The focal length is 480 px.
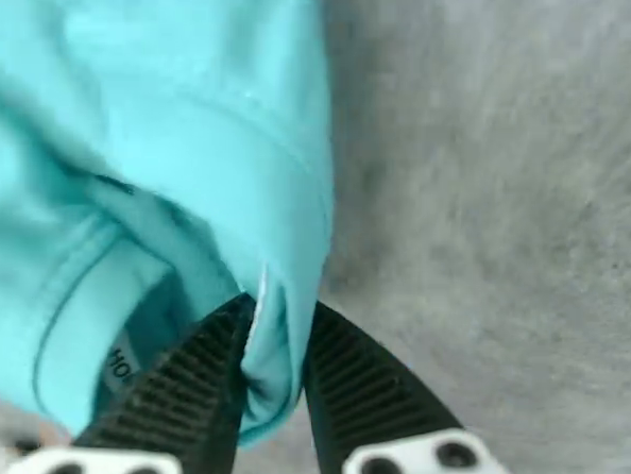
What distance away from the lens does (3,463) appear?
0.202 m

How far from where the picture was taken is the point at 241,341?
10.9 cm

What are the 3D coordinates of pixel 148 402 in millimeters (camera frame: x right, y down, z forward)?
(-31, 30, 88)

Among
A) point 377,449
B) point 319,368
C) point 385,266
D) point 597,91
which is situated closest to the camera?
point 377,449

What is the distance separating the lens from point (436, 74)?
0.121 m

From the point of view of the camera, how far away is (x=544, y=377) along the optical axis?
0.164 meters

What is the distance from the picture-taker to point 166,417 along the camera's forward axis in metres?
0.086

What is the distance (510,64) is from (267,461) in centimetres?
16.3

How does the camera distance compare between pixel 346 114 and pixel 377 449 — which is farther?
pixel 346 114

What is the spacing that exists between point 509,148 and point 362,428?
0.084m

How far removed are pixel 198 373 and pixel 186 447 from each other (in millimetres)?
18

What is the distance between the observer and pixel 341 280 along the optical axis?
15.0 cm

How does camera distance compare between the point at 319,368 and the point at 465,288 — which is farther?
the point at 465,288

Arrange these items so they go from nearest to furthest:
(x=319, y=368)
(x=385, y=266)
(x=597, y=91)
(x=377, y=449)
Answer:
(x=377, y=449) < (x=319, y=368) < (x=597, y=91) < (x=385, y=266)

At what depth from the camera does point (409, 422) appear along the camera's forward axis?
86 mm

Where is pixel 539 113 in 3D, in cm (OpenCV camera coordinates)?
(5.7, -3.1, 12.4)

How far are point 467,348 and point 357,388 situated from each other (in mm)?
79

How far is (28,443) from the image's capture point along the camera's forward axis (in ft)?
0.654

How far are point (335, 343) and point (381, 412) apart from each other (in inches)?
0.84

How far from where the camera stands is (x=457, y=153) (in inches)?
5.11

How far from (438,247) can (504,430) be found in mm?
81

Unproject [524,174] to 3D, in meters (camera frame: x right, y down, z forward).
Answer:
(0.056, -0.017, 0.132)
